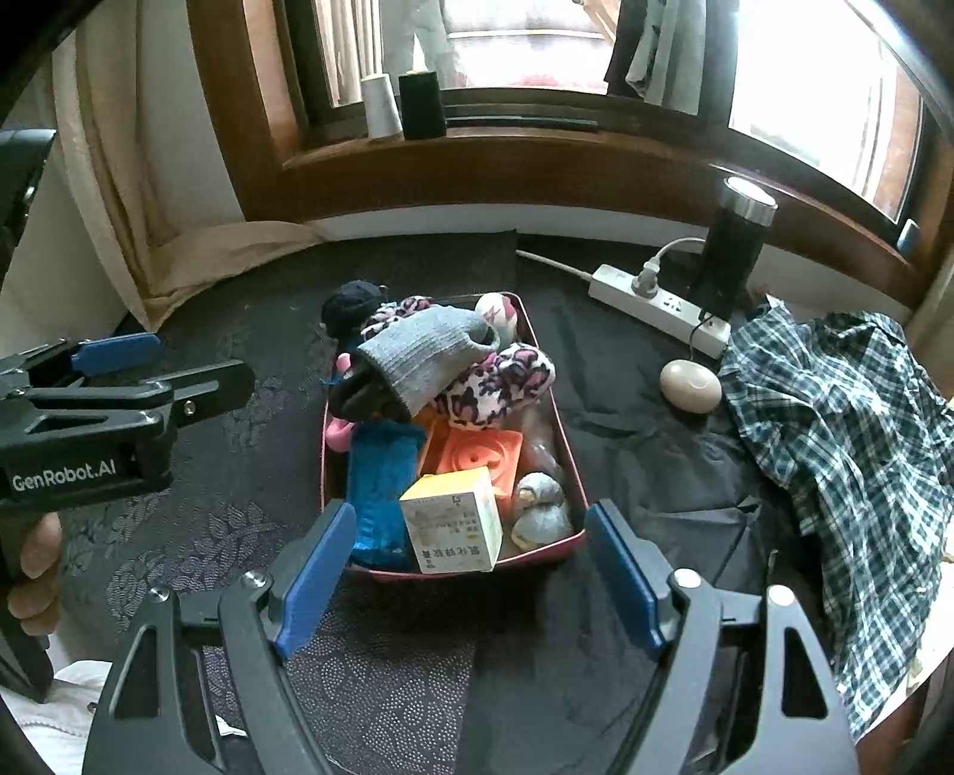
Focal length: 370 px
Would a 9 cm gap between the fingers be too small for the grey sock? Nope.
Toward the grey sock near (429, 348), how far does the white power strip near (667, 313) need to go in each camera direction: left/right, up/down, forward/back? Left by 25.4 cm, down by 7.3 cm, back by 14.8 cm.
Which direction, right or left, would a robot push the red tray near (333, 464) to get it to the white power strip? Right.
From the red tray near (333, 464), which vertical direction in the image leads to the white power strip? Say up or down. Up.
